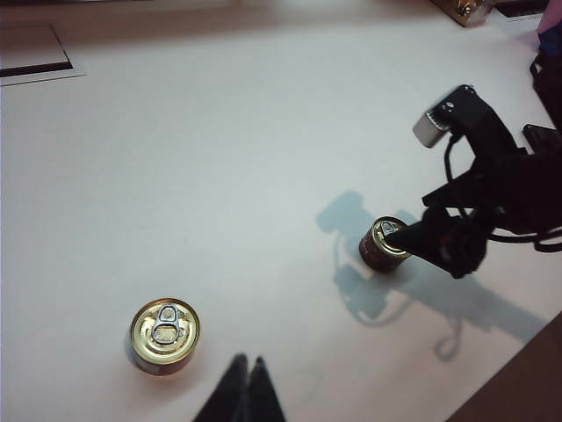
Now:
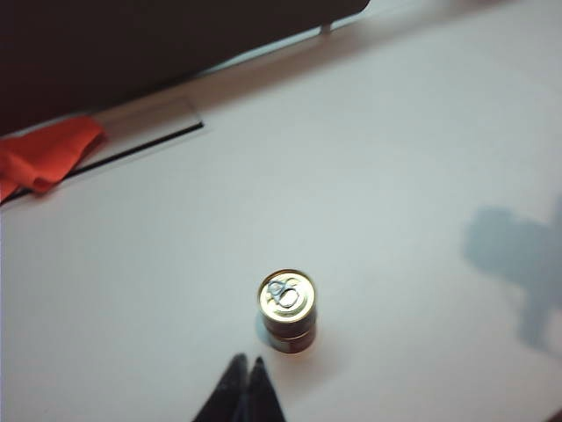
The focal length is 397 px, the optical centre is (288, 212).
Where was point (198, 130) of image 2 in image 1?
[64, 71]
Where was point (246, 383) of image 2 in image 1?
on the gripper
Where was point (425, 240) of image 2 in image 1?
[316, 252]
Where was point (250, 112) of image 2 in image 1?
[138, 63]
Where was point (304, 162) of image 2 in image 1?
[197, 140]
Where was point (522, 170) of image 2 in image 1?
[410, 191]
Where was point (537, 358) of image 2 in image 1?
[404, 386]
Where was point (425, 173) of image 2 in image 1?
[324, 179]
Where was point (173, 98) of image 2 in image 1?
[35, 20]
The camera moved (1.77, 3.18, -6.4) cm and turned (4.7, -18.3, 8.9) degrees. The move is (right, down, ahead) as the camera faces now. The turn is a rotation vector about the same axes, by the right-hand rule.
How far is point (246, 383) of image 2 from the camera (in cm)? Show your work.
Same point in image 1: it moves with the camera, so can't triangulate
Depth by eye ≈ 38.6 cm
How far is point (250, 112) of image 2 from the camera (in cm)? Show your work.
Same point in image 1: (138, 63)
Lens distortion: small
Without the rotation = (138, 63) rotated by (-4.7, 18.3, -8.9) degrees = (256, 121)
Shift in y = 121 - 112 = 9 px, too small to triangulate
Depth by eye ≈ 66.8 cm
